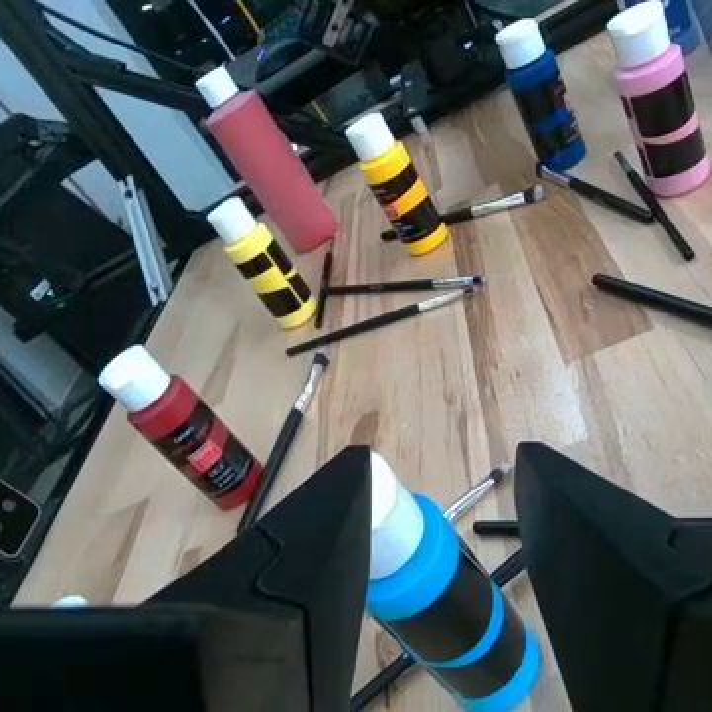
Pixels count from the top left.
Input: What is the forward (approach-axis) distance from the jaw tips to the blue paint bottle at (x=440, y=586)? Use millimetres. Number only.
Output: 40
